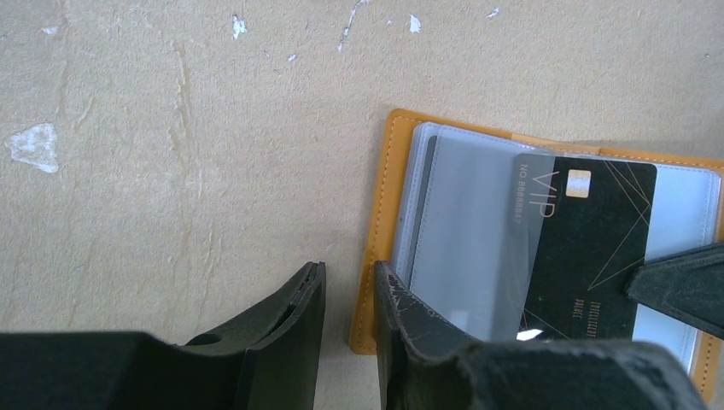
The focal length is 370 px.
From the tips of the fingers, how far is it to the card @ (581, 215) (metres)?
Answer:
Distance is 0.098 m.
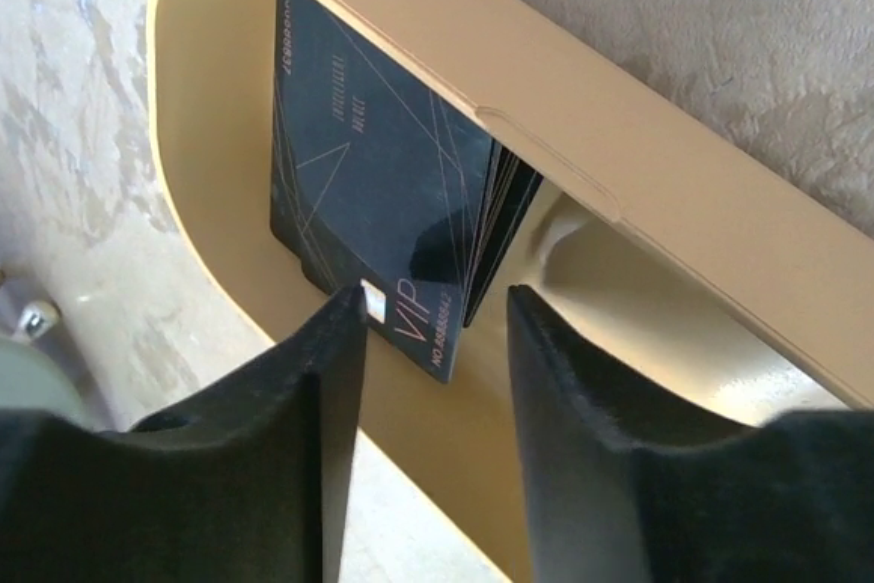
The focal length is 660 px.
From the tips of the fingers, how far is it to the black card (metres)?
Answer:
Distance is 0.027 m.
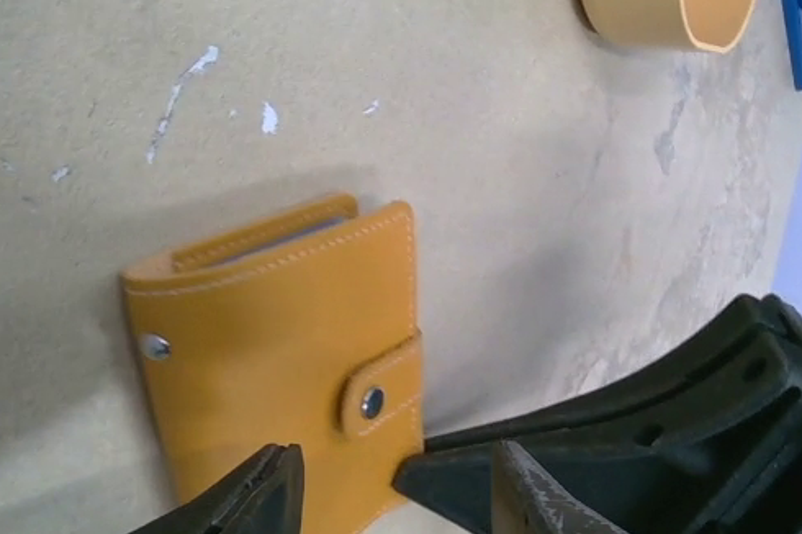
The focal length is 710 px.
From the tips of the fingers, how far is it to the wallet @ (269, 308) (metres)?
Answer:
Distance is 0.046 m.
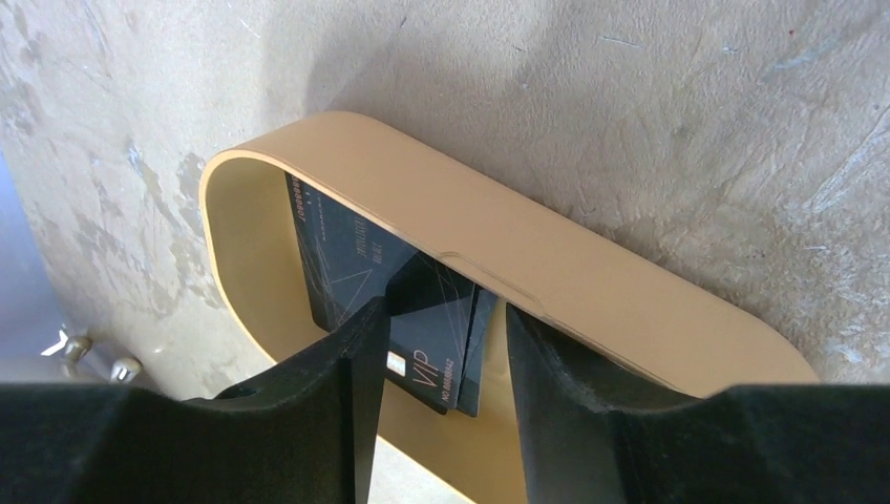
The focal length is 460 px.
From the tips of the fingers, how far is it to the black credit card @ (362, 265) (metres)?
Answer:
Distance is 0.032 m.
